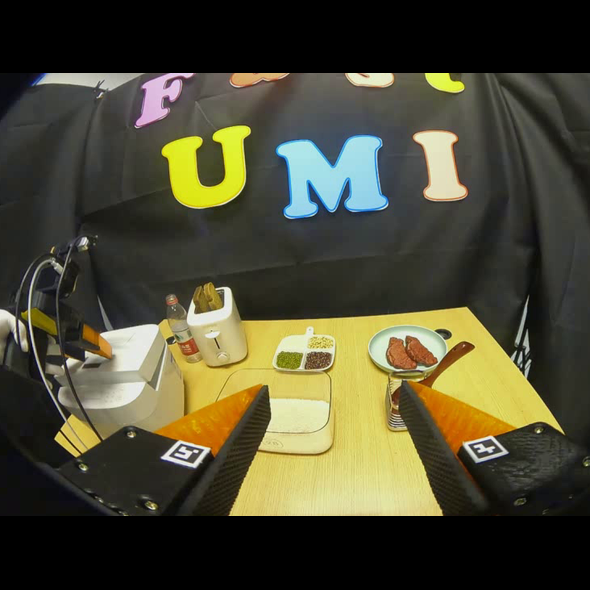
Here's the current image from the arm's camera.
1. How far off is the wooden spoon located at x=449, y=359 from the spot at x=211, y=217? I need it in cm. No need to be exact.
The distance from the spot at x=211, y=217 to the wooden spoon located at x=449, y=359 is 83 centimetres.
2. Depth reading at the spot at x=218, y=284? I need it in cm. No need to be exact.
From the lens, the spot at x=218, y=284 is about 91 centimetres away.
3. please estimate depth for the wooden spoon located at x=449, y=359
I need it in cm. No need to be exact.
The depth of the wooden spoon located at x=449, y=359 is 36 centimetres.
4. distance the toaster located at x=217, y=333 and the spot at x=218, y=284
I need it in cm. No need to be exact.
The 3D distance between the toaster located at x=217, y=333 and the spot at x=218, y=284 comes to 36 centimetres.
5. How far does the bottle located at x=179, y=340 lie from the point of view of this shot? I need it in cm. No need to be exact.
In camera coordinates, the bottle located at x=179, y=340 has a depth of 65 centimetres.
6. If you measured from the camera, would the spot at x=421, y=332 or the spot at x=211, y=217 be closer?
Measured from the camera, the closer of the spot at x=421, y=332 and the spot at x=211, y=217 is the spot at x=421, y=332.
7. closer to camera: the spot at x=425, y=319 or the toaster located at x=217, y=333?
Of the spot at x=425, y=319 and the toaster located at x=217, y=333, the lower depth value goes to the toaster located at x=217, y=333.
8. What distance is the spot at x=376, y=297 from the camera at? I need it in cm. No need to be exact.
From the lens, the spot at x=376, y=297 is about 89 centimetres away.
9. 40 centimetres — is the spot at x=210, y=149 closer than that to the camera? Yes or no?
no
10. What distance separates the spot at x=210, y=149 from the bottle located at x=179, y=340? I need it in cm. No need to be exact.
Straight-line distance, the spot at x=210, y=149 to the bottle located at x=179, y=340: 69 centimetres.
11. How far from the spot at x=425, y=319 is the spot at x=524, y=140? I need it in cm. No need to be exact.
In the real scene, the spot at x=524, y=140 and the spot at x=425, y=319 are separated by 90 centimetres, point to point.
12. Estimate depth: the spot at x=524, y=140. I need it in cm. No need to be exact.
In this image, the depth of the spot at x=524, y=140 is roughly 50 centimetres.
